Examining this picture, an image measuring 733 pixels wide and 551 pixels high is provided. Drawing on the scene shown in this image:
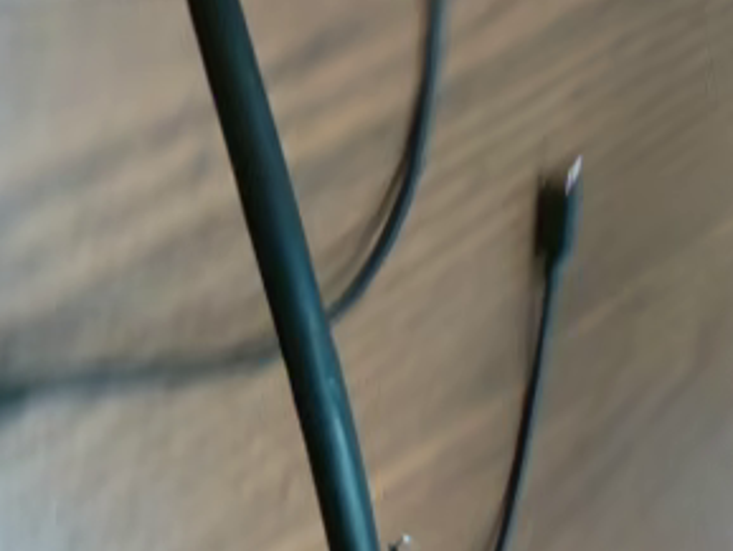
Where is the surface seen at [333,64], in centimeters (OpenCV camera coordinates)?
(-0.7, -4.8, 19.0)

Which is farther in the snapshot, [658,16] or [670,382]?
[670,382]

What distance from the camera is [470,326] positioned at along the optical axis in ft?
0.826

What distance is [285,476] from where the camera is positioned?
0.667 ft

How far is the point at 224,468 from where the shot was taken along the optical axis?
188 millimetres

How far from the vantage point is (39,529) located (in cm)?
15.6

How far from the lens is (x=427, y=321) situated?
23.5cm

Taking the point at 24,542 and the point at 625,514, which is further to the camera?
the point at 625,514

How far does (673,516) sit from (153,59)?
379mm

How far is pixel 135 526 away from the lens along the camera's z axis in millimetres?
172

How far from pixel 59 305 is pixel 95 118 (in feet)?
0.113

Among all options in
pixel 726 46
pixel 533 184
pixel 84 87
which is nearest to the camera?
pixel 84 87

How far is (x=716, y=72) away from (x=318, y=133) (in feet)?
0.787

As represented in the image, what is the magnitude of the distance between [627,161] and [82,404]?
0.225 m

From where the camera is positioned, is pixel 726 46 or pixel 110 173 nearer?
pixel 110 173

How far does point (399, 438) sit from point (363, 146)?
0.085 metres

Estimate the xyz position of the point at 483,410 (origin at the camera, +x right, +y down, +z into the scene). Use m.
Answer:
(0.038, 0.044, 0.266)

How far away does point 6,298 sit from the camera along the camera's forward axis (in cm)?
14.4

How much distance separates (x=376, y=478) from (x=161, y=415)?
80mm

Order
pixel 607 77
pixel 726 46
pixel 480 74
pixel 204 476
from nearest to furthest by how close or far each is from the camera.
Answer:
pixel 204 476, pixel 480 74, pixel 607 77, pixel 726 46

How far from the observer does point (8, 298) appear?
144 millimetres

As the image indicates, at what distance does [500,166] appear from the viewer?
24.8 centimetres

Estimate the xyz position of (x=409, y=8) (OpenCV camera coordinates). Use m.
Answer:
(0.011, -0.065, 0.206)
